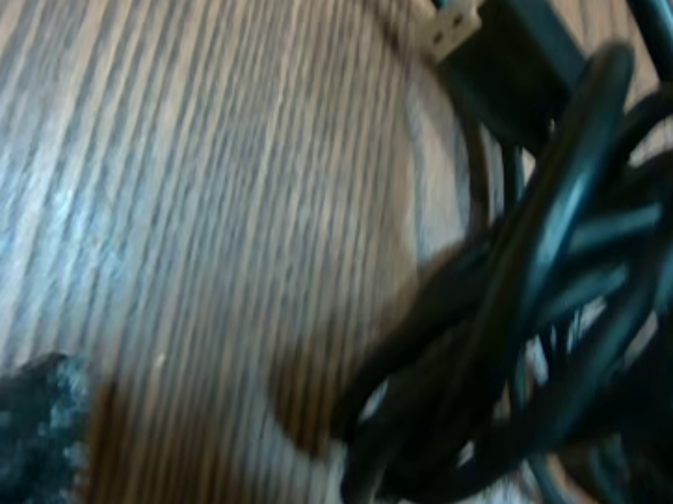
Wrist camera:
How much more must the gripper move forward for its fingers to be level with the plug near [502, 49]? 1.9 in.
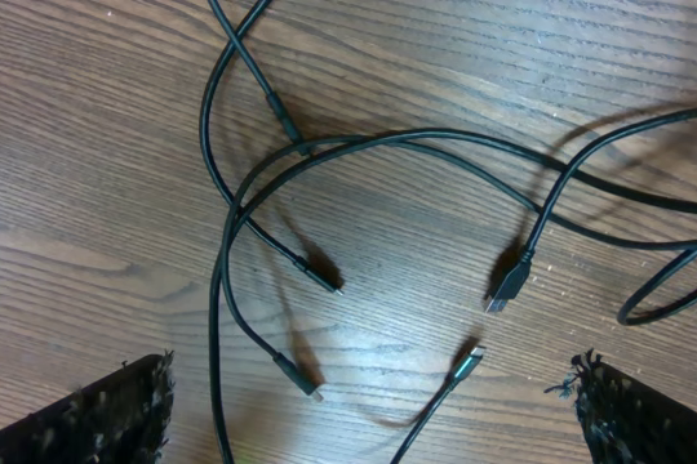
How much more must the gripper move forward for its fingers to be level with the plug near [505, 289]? 5.3 in.
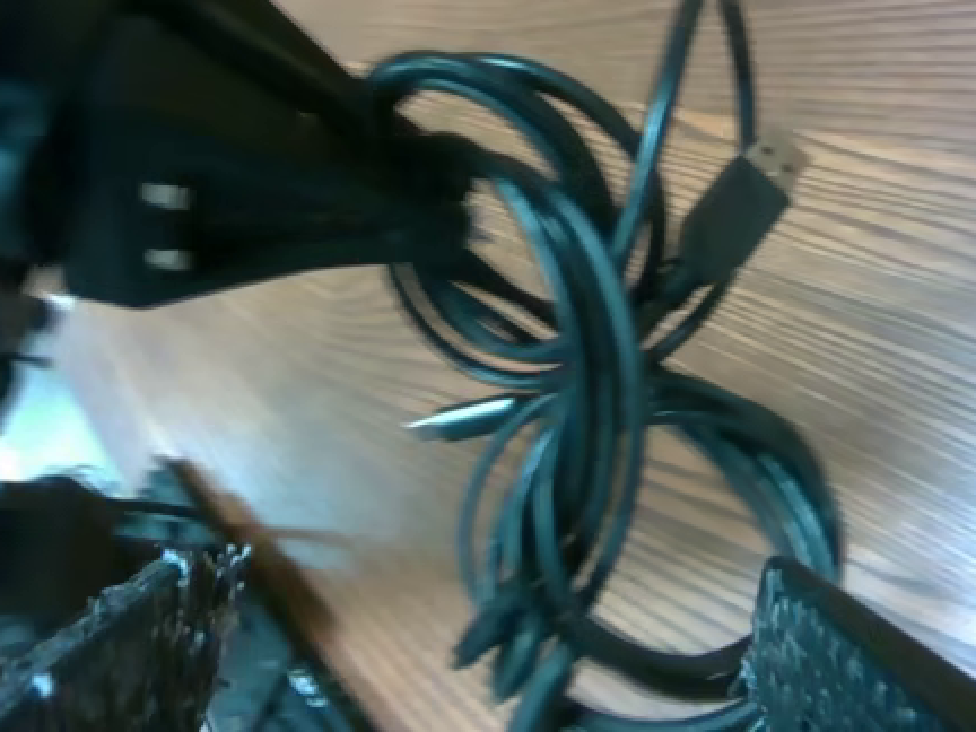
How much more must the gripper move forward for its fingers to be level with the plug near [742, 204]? 3.1 in.
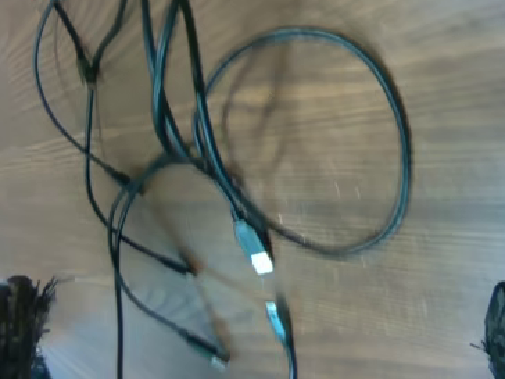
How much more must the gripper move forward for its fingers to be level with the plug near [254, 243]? 6.8 in.
